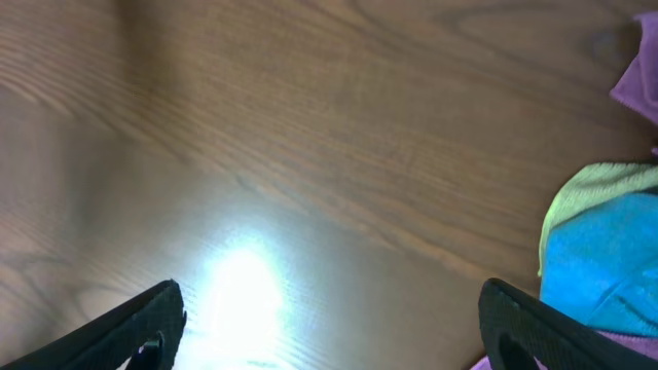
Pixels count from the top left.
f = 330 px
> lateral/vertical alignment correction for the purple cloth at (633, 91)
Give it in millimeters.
right 278 millimetres and up 22 millimetres
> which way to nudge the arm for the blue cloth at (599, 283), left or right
right
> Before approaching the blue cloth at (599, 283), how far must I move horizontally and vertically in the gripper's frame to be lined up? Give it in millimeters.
right 226 millimetres and down 117 millimetres
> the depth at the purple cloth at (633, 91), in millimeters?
about 300 millimetres
